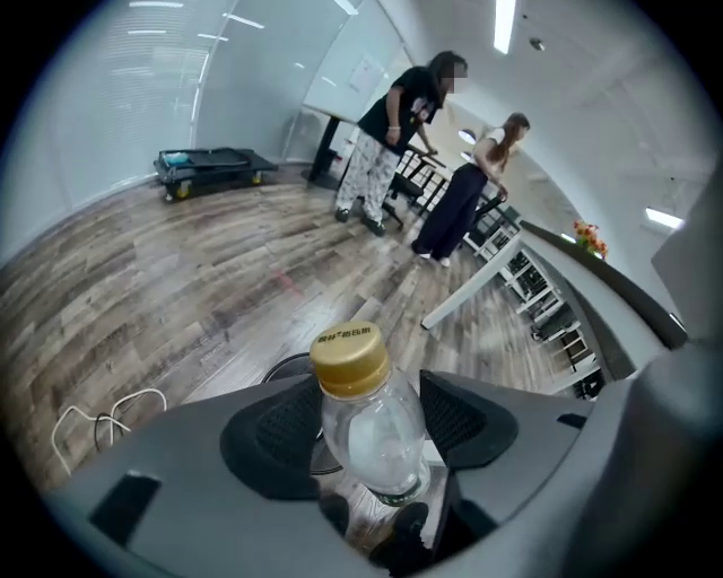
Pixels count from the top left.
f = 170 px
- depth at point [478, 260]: 9.4 feet.
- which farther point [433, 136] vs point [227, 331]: Point [433, 136].
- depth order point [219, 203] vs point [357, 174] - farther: Point [357, 174].
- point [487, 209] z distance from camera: 6.8 feet.
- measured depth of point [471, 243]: 10.4 feet.
